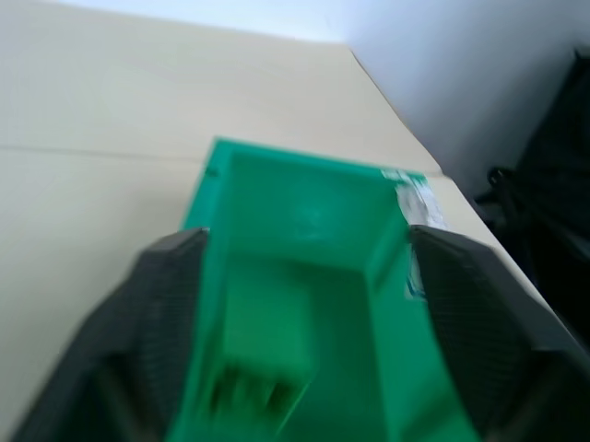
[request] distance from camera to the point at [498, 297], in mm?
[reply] Its depth is about 64 mm.
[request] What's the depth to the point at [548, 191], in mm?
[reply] About 792 mm.
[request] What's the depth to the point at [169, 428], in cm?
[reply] Around 7.2 cm.
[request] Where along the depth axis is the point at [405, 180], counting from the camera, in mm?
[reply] Estimated at 207 mm.
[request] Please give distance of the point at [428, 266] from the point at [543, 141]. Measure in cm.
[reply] Estimated: 91.1 cm.
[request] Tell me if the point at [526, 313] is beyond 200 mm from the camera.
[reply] No.
